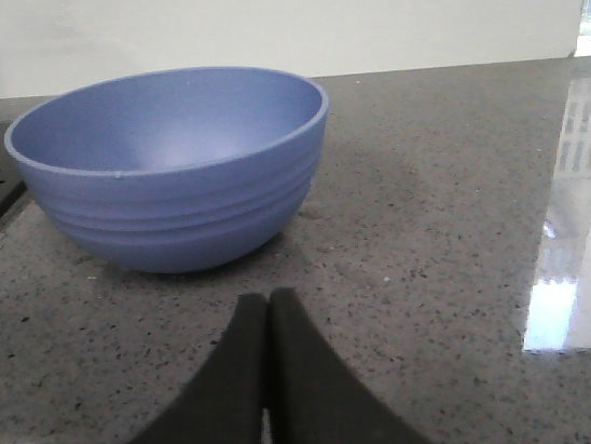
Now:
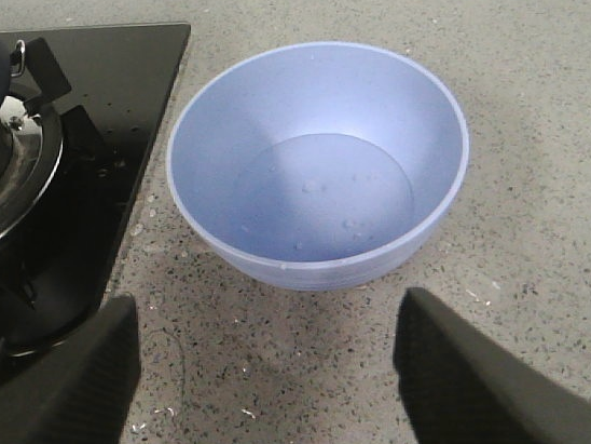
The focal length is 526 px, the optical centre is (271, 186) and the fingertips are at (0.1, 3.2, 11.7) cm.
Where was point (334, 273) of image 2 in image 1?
[179, 188]
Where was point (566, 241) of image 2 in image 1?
[451, 236]
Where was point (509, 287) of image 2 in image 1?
[396, 273]
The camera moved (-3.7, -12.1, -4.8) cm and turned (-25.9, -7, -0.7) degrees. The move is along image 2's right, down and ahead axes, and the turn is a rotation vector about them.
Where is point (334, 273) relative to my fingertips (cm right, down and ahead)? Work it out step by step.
In image 1: (179, 188)
Lens distortion: small
Without the rotation = (179, 188) rotated by (25.9, 7, 0.7) degrees = (240, -66)
Parallax in y = -66 - 273 = -339 px
Pixels from centre = -66 - 186 = -252 px
Depth = (focal length * move down - pixels from centre * move ahead) / parallax = (526 * (-12.1) - (-252) * (-4.8)) / (-339) = (-6364.6 - 1209.6) / (-339) = -7574.2 / (-339) = 22.3 cm
Right of the camera = (x - centre x) * depth / focal length = (334 - 271) * 22.3 / 526 = 2.7 cm
Down from the camera = (y - centre y) * depth / focal length = (273 - 186) * 22.3 / 526 = 3.7 cm
From the fingertips = (right, down, depth) - fingertips = (2.7, 3.7, 22.3) - (0.1, 3.2, 11.7) = (2.6, 0.5, 10.6) cm
Between the fingers? no
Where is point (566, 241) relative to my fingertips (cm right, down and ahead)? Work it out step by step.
In image 1: (451, 236)
Lens distortion: small
Without the rotation = (451, 236) rotated by (25.9, 7, 0.7) degrees = (542, -12)
Parallax in y = -12 - 241 = -253 px
Pixels from centre = -12 - 186 = -198 px
Depth = (focal length * move down - pixels from centre * move ahead) / parallax = (526 * (-12.1) - (-198) * (-4.8)) / (-253) = (-6364.6 - 950.4) / (-253) = -7315 / (-253) = 28.9 cm
Right of the camera: about 16.0 cm
Down from the camera: about 3.0 cm
From the fingertips = (right, down, depth) - fingertips = (16.0, 3.0, 28.9) - (0.1, 3.2, 11.7) = (15.9, -0.2, 17.2) cm
Between the fingers? no
